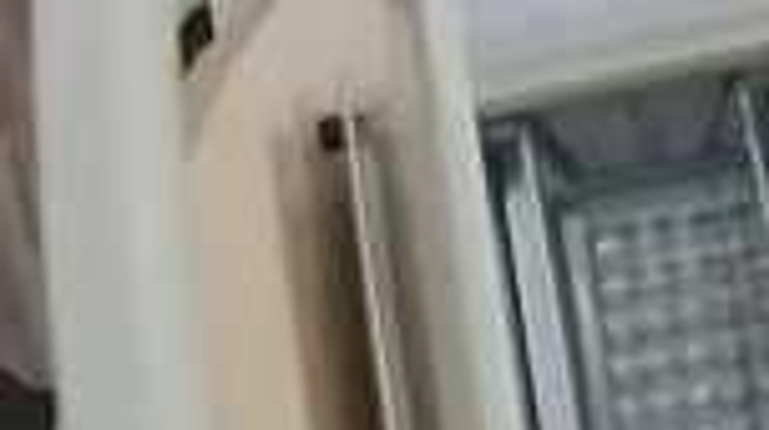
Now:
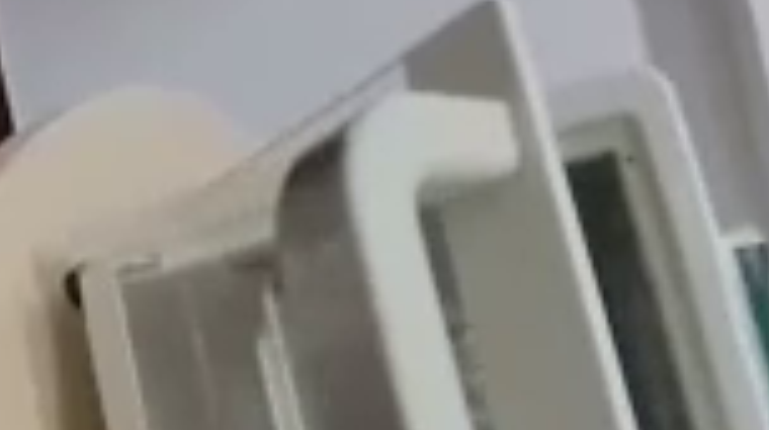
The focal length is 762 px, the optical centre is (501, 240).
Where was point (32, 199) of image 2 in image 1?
[292, 47]
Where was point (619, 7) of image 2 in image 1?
out of view
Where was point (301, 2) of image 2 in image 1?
out of view
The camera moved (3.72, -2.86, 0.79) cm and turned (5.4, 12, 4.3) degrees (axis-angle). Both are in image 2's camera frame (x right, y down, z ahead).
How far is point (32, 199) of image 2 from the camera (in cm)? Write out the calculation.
Match in image 1: (292, 47)
Lens distortion: too large to triangulate
Estimated depth ~ 29.7 cm
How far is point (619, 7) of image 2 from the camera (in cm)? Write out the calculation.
Match in image 1: out of view, so can't triangulate
Estimated depth ~ 135.0 cm
